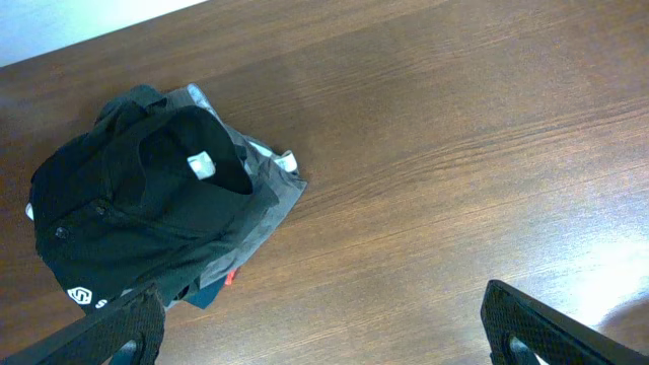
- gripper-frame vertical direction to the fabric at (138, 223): Down.
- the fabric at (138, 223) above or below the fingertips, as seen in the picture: Above.
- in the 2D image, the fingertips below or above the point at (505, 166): Below.
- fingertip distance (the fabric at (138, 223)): 0.317 m.
